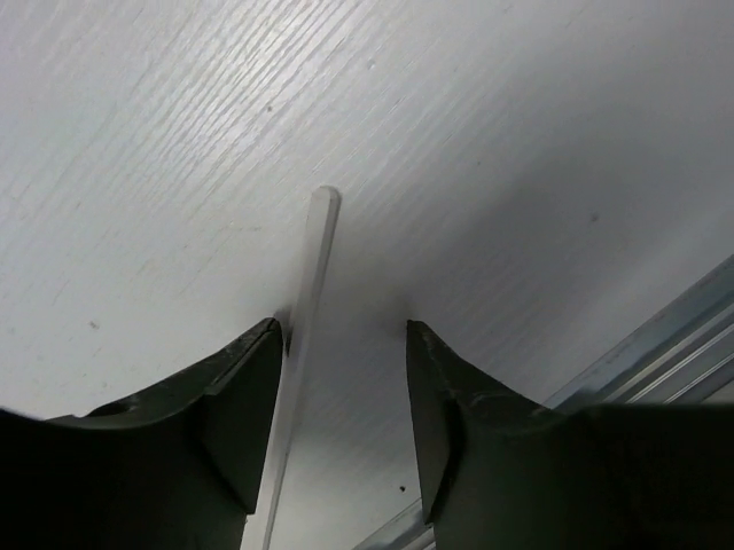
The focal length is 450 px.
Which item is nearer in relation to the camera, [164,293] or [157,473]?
[157,473]

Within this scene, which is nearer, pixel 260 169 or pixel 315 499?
pixel 260 169

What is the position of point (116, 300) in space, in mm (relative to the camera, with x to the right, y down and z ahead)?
(-82, 7, 151)

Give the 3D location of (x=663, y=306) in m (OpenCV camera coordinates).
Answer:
(0.100, 0.009, 0.147)

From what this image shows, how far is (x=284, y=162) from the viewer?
0.14m

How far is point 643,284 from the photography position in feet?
0.47

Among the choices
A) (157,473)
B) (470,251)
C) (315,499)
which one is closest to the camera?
(157,473)

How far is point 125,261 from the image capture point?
146 mm

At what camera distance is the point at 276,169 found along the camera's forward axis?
0.444 feet

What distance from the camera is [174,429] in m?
0.07

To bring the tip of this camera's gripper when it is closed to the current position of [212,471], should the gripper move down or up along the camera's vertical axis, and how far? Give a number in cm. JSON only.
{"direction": "down", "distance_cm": 1.9}

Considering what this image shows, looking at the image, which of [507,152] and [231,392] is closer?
[231,392]

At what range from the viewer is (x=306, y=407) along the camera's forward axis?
0.536 feet

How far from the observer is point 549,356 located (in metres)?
0.15

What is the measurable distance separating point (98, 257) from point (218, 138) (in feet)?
0.19

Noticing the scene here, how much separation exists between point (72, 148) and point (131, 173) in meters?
0.02

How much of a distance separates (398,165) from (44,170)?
0.357 feet

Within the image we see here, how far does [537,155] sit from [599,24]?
0.04 meters

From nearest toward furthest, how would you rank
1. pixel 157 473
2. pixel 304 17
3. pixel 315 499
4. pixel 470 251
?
pixel 157 473 → pixel 304 17 → pixel 470 251 → pixel 315 499

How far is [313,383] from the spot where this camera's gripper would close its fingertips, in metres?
0.03

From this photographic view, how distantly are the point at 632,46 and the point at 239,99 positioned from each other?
0.11 metres

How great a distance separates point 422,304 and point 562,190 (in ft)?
0.18

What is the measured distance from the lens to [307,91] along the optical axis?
0.13 meters

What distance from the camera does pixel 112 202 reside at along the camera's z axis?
14.0 centimetres

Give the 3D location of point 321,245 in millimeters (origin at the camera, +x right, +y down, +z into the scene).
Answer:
(-12, -11, 143)

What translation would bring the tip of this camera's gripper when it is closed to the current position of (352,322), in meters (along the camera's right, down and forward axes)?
(0.003, -0.002, 0.002)

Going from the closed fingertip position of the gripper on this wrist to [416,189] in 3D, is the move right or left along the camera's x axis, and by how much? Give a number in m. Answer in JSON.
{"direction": "right", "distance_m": 0.023}
